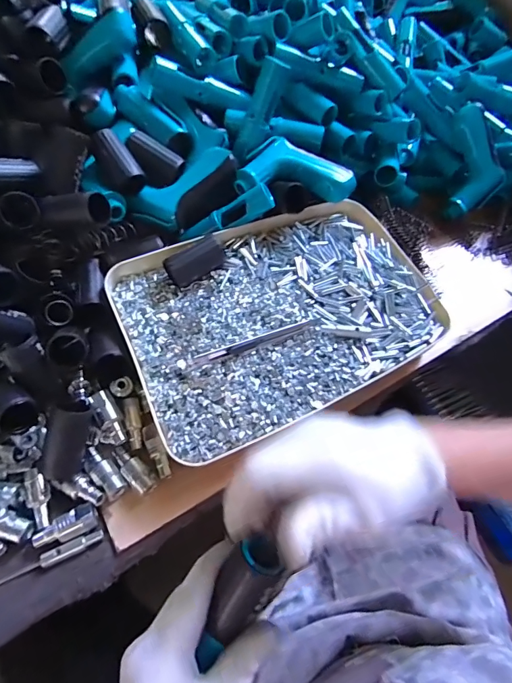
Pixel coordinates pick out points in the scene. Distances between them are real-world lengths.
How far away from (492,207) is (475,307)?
15.8 cm

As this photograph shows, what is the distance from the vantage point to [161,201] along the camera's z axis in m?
0.445

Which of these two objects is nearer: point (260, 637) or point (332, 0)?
point (260, 637)

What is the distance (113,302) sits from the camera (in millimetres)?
409

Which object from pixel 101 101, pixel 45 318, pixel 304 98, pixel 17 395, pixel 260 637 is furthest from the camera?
pixel 304 98

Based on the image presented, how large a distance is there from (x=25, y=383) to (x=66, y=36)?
0.385 m

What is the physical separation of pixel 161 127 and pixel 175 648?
1.623ft

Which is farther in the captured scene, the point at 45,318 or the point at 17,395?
the point at 45,318

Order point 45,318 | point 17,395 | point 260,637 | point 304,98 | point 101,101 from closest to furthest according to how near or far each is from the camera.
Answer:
point 260,637 < point 17,395 < point 45,318 < point 101,101 < point 304,98

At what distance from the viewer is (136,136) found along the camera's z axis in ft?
1.442

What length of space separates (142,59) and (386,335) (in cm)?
44.2

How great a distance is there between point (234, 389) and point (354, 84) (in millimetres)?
432

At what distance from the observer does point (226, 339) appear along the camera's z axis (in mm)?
386

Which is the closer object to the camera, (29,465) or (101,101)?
(29,465)

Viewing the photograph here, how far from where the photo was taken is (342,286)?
17.55 inches

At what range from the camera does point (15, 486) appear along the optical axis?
36.3 cm

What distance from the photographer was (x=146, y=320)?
1.339ft

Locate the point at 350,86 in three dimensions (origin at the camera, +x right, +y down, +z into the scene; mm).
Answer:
(122, -327, 518)

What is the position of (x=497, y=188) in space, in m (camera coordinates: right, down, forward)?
(0.329, -0.208, 0.550)

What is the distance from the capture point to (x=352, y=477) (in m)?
0.235

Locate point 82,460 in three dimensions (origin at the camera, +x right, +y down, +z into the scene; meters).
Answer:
(-0.163, 0.112, 0.381)

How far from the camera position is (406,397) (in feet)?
2.062

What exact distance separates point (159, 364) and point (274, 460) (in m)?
0.183
